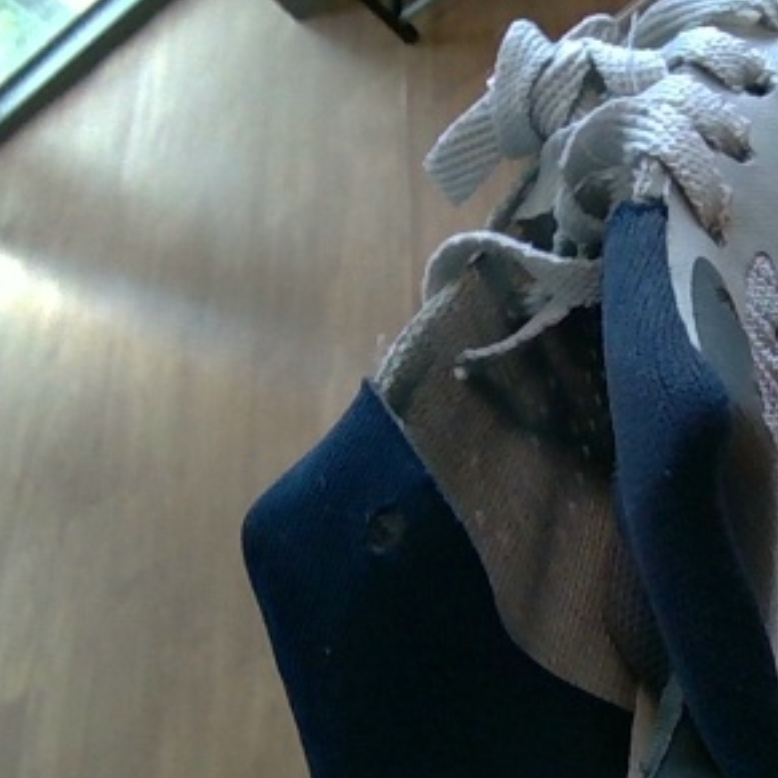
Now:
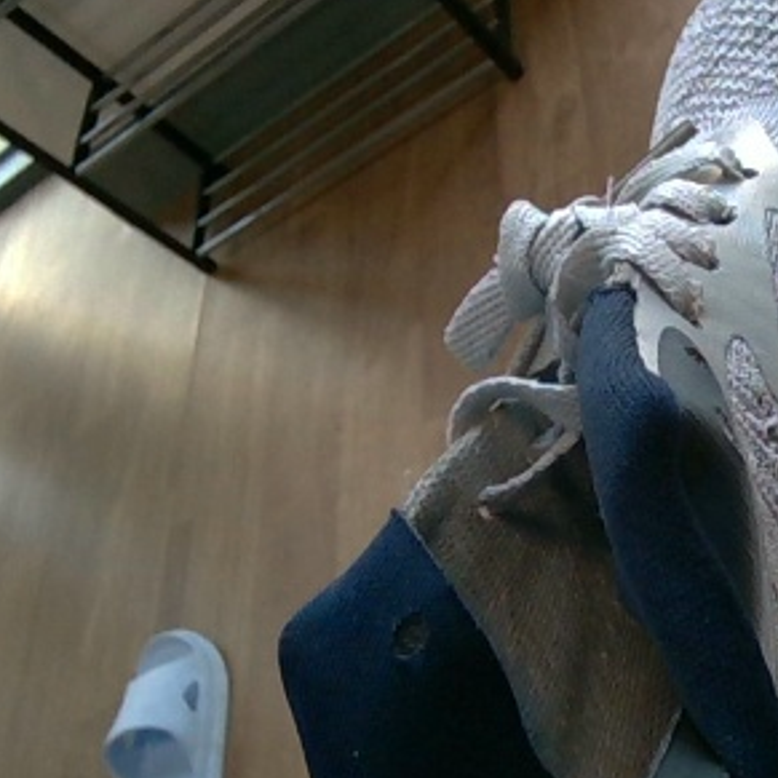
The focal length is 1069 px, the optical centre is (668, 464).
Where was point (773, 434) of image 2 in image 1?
out of view
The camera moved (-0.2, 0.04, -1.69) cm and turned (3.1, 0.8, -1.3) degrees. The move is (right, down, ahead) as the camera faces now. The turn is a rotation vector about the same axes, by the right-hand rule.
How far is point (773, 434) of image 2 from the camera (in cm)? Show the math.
Same point in image 1: out of view, so can't triangulate
Estimated depth ≈ 13.1 cm
